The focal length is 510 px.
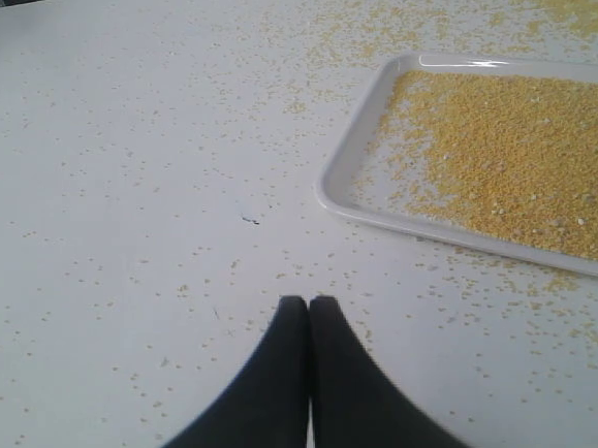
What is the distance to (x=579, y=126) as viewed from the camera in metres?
0.33

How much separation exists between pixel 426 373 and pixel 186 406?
11.4 centimetres

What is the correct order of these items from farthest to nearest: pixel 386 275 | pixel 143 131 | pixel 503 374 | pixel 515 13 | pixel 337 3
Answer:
1. pixel 337 3
2. pixel 515 13
3. pixel 143 131
4. pixel 386 275
5. pixel 503 374

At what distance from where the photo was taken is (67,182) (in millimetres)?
379

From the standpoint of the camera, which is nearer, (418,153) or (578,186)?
(578,186)

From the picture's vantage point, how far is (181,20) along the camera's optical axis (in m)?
0.55

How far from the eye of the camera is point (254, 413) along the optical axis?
0.240 ft

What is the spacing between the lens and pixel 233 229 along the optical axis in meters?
0.32

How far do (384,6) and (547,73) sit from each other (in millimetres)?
190

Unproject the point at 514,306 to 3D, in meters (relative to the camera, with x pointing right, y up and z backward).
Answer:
(0.108, -0.041, -0.259)

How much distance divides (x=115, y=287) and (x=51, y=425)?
80 millimetres

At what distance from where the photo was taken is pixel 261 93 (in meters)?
0.43

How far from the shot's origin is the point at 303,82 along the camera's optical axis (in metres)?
0.43

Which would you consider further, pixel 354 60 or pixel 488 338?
pixel 354 60

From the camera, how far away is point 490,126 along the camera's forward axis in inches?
13.74

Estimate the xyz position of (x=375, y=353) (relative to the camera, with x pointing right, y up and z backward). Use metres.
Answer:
(0.037, -0.063, -0.252)

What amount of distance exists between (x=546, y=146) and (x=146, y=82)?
342 millimetres

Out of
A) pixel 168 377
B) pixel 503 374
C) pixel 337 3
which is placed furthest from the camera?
pixel 337 3

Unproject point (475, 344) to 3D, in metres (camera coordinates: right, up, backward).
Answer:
(0.085, -0.058, -0.249)

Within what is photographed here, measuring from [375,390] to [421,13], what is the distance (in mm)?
476

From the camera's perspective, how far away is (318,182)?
1.085 feet

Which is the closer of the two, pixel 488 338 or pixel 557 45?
pixel 488 338

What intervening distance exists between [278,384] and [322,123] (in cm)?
32.2
